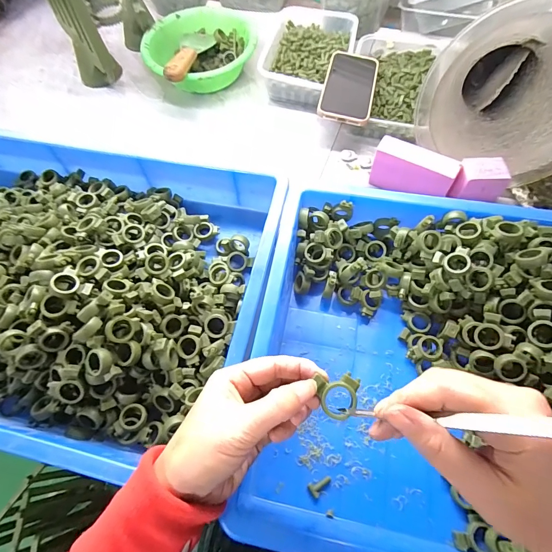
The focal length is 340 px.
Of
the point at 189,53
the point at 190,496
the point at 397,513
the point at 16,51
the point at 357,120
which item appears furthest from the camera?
the point at 16,51

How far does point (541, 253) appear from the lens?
0.34 metres

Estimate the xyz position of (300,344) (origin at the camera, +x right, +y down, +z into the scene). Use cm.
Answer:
(2.9, 8.3, 41.2)

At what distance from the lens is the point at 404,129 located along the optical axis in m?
0.54

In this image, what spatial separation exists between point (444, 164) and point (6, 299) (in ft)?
1.82

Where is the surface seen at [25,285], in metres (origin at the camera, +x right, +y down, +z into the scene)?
(-0.279, 0.010, 0.377)

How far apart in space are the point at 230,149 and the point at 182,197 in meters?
0.13

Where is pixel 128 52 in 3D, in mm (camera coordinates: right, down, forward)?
(-308, -466, 708)

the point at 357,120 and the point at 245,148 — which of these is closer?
the point at 357,120

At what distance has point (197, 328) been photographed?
0.40m

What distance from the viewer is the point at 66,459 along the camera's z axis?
0.31 meters

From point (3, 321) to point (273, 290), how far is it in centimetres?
29.0

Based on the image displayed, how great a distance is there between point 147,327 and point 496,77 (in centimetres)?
61.0

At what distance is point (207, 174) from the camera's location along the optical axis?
1.551 ft

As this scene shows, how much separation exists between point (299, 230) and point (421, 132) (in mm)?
235

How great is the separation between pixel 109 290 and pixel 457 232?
396 millimetres

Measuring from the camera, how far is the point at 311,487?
34.2 centimetres

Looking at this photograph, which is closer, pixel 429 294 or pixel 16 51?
pixel 429 294

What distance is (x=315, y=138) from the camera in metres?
0.58

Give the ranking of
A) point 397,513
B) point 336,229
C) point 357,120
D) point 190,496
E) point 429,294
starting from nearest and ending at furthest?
point 190,496, point 397,513, point 429,294, point 336,229, point 357,120

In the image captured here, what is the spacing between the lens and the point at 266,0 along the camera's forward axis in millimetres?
721

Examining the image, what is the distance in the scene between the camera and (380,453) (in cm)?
35.4
